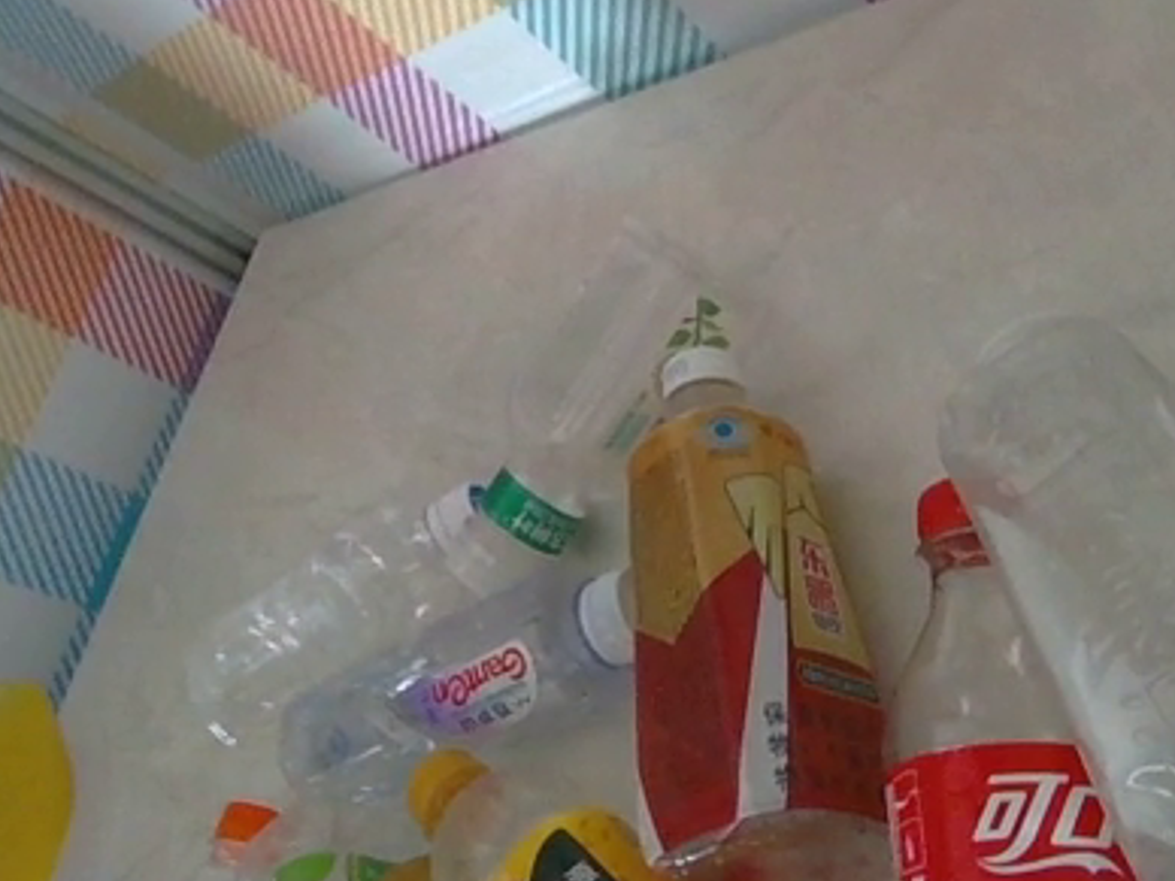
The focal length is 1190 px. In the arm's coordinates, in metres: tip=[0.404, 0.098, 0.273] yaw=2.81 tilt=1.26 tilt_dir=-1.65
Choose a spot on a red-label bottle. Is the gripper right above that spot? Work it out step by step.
Red-label bottle: at (1009, 837)
Where the gripper would land: below the picture
Offset right in the picture ≈ -0.059 m
Offset up in the picture ≈ 0.047 m
Picture right, in the arm's axes = (cos(yaw), sin(yaw)) = (cos(2.81), sin(2.81)) = (-0.946, 0.326)
Picture up, in the arm's axes = (-sin(yaw), cos(yaw)) = (-0.326, -0.946)
Move = offset right × picture right + offset up × picture up = -0.059 × (-0.946, 0.326) + 0.047 × (-0.326, -0.946) = (0.040, -0.064) m
New position = tip + move = (0.404, 0.098) + (0.040, -0.064) = (0.444, 0.034) m
Length of the move = √(0.040² + (-0.064)²) = 0.075 m
Lined up (within 0.02 m)? 0.075 ≥ 0.02, so no
